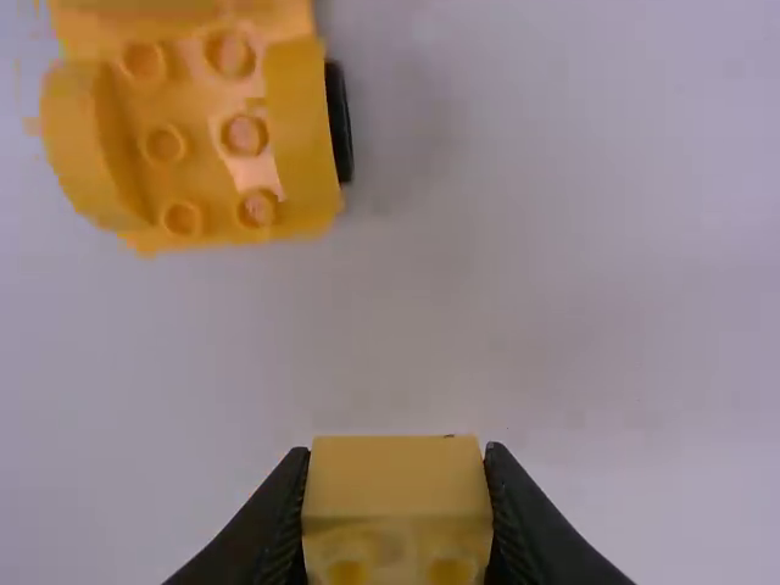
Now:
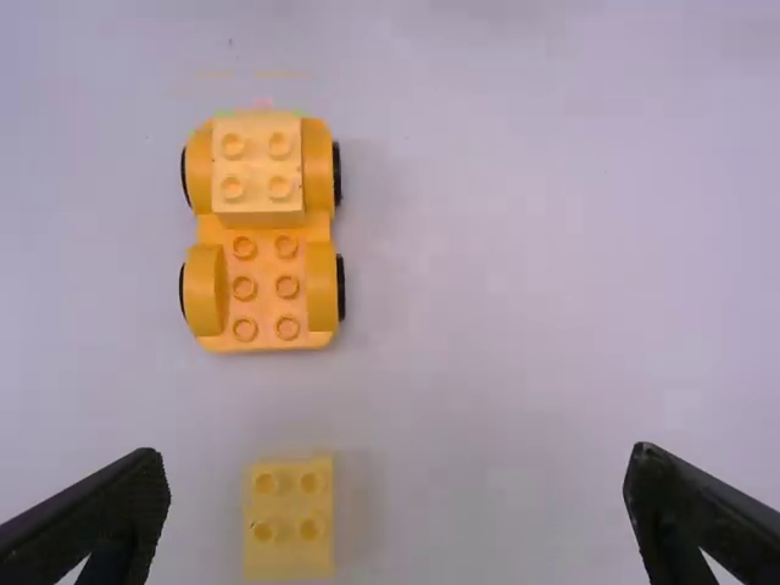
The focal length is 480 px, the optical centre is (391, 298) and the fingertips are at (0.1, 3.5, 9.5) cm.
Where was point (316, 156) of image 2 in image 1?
out of view
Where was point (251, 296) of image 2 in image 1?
[181, 157]
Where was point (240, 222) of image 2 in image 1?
[127, 14]
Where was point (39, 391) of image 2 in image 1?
out of view
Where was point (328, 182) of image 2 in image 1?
out of view
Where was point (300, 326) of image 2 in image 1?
[276, 203]
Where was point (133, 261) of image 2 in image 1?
out of view
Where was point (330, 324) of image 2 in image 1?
[325, 202]
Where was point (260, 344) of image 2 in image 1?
[214, 238]
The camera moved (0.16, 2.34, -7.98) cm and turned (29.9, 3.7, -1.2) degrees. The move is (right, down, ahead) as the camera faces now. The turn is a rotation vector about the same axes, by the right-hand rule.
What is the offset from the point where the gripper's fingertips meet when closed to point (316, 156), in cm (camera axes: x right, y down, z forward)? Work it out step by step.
In image 1: out of view, so can't triangulate
Depth ≈ 17.9 cm
Right of the camera = (x - centre x) · depth / focal length = (316 - 391) · 17.9 / 480 = -2.8 cm
Down from the camera = (y - centre y) · depth / focal length = (156 - 298) · 17.9 / 480 = -5.3 cm
From the fingertips = (right, down, depth) - fingertips = (-2.8, -5.3, 17.9) - (0.1, 3.5, 9.5) = (-2.9, -8.8, 8.4) cm
Between the fingers? no
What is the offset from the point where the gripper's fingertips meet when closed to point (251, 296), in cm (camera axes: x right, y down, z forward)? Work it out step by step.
In image 1: (181, 157)
Lens distortion: small
Without the rotation = (181, 157) rotated by (-29.9, -3.7, 1.2) degrees = (147, 408)
Disparity in y = 408 - 296 = 112 px
Pixels from centre = 408 - 298 = 110 px
Depth = (focal length · move down - pixels from centre · move ahead) / disparity = (480 · 2.34 - 110 · (-7.98)) / 112 = (1123.2 - (-877.8)) / 112 = 2001 / 112 = 17.9 cm
Right of the camera = (x - centre x) · depth / focal length = (251 - 391) · 17.9 / 480 = -5.2 cm
Down from the camera = (y - centre y) · depth / focal length = (296 - 298) · 17.9 / 480 = -0.1 cm
From the fingertips = (right, down, depth) - fingertips = (-5.2, -0.1, 17.9) - (0.1, 3.5, 9.5) = (-5.3, -3.6, 8.4) cm
Between the fingers? no
